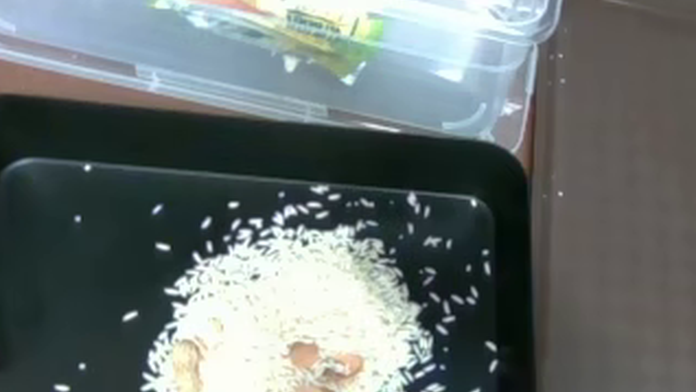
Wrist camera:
Input: Quick one: depth of the surface at x=666, y=250? Answer in m. No need to be exact. Leave out the unit.
Output: 0.37
Input: Quick one: depth of the surface at x=222, y=274? Answer in m. No need to be exact. Leave out the unit.
Output: 0.36
Input: Quick one: depth of the surface at x=233, y=364? Answer in m. No need to be exact. Leave out the unit.
Output: 0.34
Input: Quick one: depth of the surface at x=605, y=99? Answer in m. No need to be exact. Leave out the unit.
Output: 0.42
Input: Quick one: depth of the surface at x=349, y=287? Answer in m. No need to be exact. Leave out the unit.
Output: 0.35
Input: Quick one: depth of the surface at x=662, y=274? Answer in m. No need to be exact. Leave out the unit.
Output: 0.36
Input: How far into the scene is the surface at x=270, y=171, counting from the camera? Answer in m. No need to be exact. Leave out the unit.
Output: 0.39
